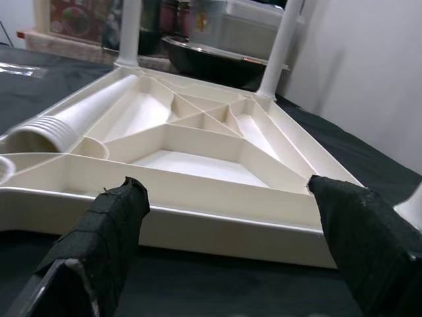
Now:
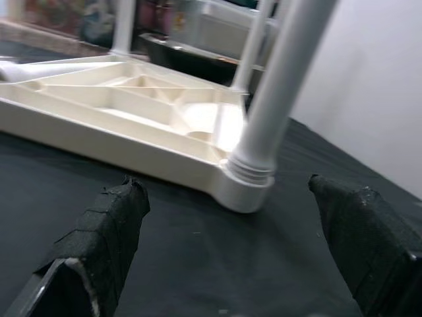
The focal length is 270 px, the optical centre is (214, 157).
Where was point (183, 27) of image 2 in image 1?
[205, 28]
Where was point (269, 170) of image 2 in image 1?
hidden
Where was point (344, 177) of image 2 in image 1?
[389, 185]
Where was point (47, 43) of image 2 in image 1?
[71, 51]
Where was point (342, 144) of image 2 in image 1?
[380, 146]
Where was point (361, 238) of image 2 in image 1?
on the gripper
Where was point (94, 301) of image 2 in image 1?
on the gripper
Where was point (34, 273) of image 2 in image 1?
on the gripper
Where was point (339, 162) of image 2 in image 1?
[380, 167]
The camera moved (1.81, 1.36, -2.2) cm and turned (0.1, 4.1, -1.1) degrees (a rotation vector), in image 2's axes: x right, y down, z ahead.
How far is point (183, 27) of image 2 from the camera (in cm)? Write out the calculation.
Same point in image 1: (205, 28)
Lens distortion: small
Corrected for the turn = (205, 28) rotated by (-0.1, -4.1, 1.1) degrees = (188, 28)
Parallax in x = 188 - 183 = 5 px, too small to triangulate
Depth by eye ~ 83.0 cm
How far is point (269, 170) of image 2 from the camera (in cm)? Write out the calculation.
Same point in image 1: hidden, so can't triangulate
Depth by eye ~ 25.4 cm
